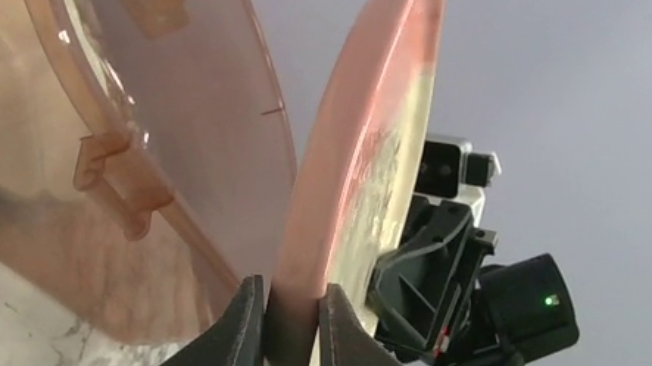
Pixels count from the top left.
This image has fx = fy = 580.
How far to the side of the end effector does the pink plate at <387, 37> lie? right 2.3 cm
Moving forward 3 cm along where it's aimed, does the hand stay short of the pink plate at <387, 37>? Return a boolean. true
